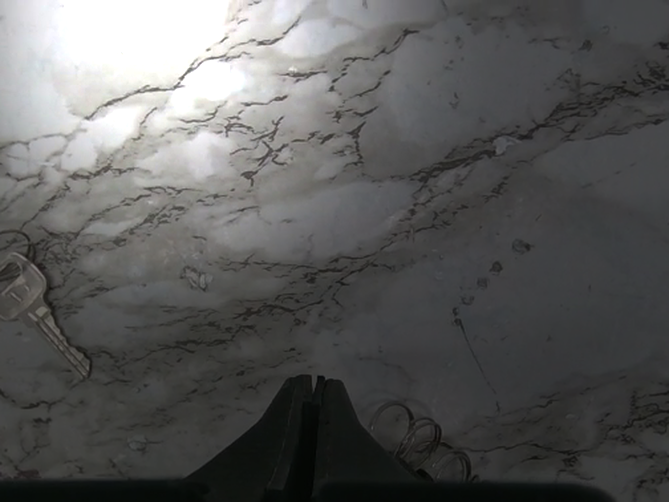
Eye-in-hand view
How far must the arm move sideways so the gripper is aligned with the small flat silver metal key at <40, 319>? 108 millimeters to the left
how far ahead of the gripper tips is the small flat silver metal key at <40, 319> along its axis ~47 millimeters
